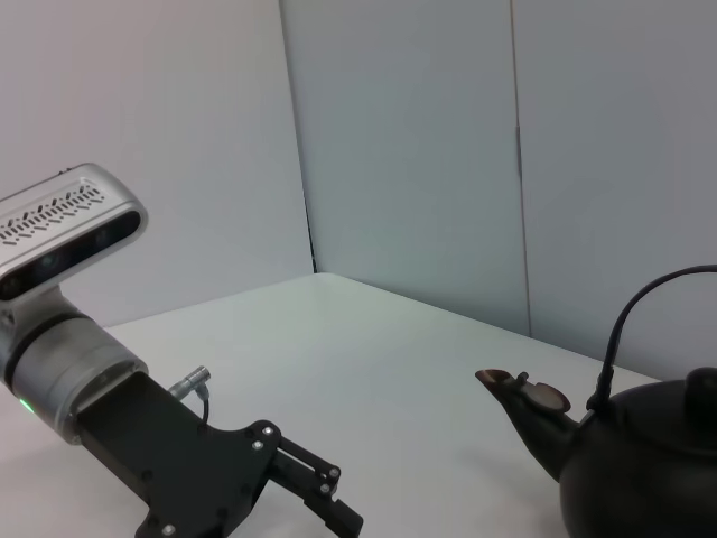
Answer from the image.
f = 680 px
As for pixel (39, 341) and pixel (482, 169), the farther away is pixel (482, 169).
Of pixel (336, 417) and the teapot near (643, 475), the more remote from the camera is pixel (336, 417).
Between pixel (114, 155) and the teapot near (643, 475), the distance is 0.71 m.
Pixel (114, 155) is at a depth of 0.82 m.
As far as I can tell, pixel (596, 436) is 0.32 m from the camera.
From where the picture was taken, pixel (620, 419) is about 0.32 m away.
The camera depth at pixel (454, 277) is 0.77 m.
